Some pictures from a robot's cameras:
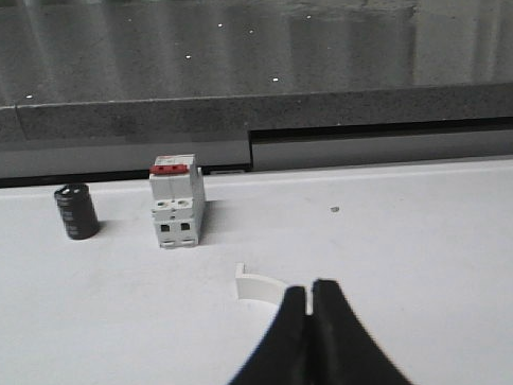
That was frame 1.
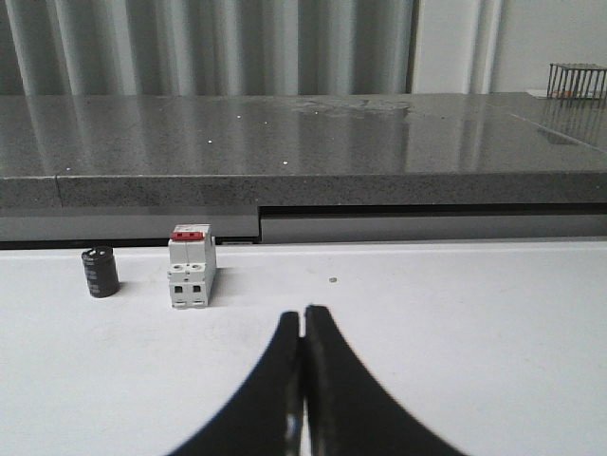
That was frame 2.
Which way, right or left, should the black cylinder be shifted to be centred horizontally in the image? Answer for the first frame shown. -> Right.
